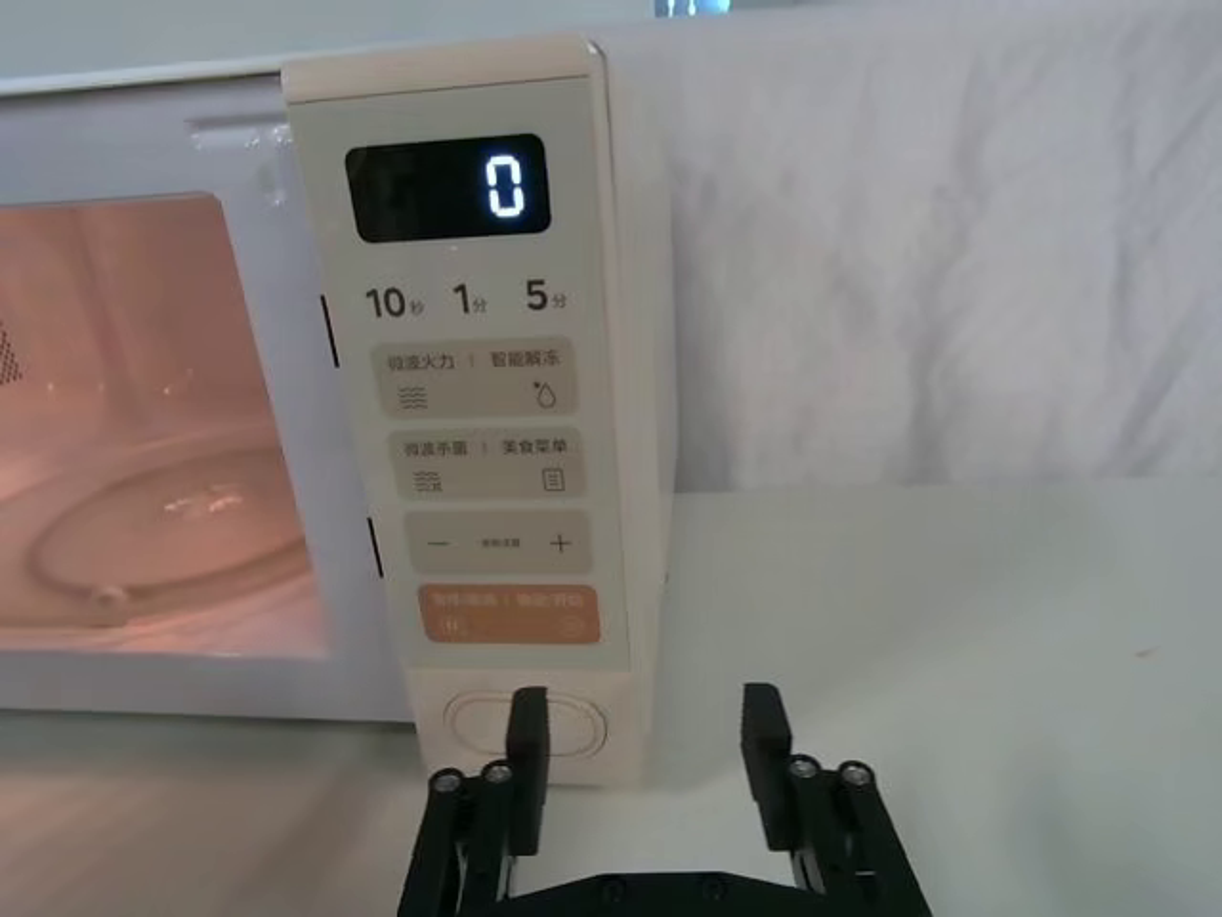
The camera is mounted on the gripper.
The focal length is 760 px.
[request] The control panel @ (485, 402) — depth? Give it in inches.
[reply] 8.4 in
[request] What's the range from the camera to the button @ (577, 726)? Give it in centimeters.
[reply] 25.6 cm
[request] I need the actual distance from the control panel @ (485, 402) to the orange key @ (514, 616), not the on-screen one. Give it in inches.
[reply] 2.8 in
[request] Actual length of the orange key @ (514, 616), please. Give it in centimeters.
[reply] 5.9 cm
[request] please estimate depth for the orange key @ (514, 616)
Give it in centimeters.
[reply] 24.0 cm
